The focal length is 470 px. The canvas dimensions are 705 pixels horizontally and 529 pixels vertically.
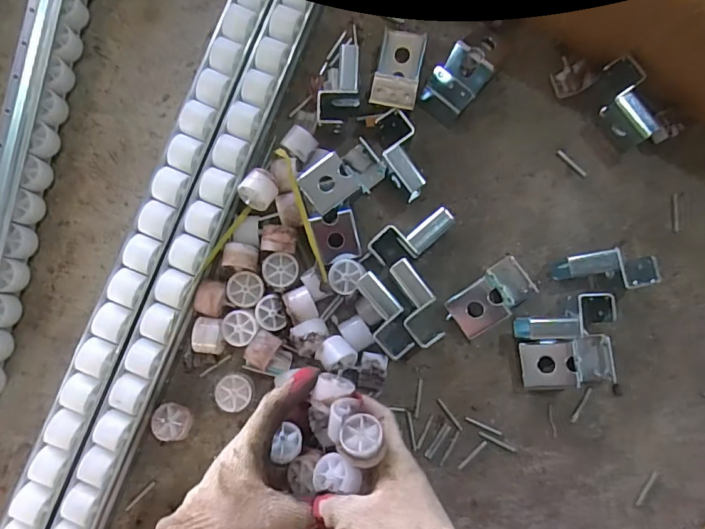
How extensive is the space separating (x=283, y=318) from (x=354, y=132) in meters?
0.21

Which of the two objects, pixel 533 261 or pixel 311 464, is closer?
pixel 311 464

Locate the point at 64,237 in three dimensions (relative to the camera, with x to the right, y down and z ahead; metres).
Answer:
(-0.304, -0.028, 0.491)

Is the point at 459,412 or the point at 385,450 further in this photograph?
the point at 459,412

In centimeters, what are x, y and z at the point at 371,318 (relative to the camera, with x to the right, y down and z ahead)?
(1.9, 5.4, 46.2)

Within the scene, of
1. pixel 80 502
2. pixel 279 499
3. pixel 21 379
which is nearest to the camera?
pixel 279 499

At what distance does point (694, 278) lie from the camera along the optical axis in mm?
470

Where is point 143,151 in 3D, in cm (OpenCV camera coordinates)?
(-22.4, -12.1, 49.8)

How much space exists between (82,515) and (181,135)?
368 mm

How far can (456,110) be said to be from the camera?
18.75 inches

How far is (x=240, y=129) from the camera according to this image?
465mm

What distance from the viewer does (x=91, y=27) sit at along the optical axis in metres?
0.51

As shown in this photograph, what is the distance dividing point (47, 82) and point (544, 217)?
1.723 ft

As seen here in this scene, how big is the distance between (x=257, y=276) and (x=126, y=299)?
124 millimetres

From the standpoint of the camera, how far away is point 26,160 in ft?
1.52

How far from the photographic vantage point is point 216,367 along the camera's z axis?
0.47m

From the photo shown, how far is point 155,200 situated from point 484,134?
342mm

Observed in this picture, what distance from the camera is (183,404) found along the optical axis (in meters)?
0.47

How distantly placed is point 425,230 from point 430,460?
0.739 ft

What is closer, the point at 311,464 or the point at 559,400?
the point at 311,464

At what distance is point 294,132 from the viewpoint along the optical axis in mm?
469

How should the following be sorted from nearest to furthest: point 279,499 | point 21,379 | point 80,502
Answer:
point 279,499 < point 80,502 < point 21,379

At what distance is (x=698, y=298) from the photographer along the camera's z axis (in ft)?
1.53
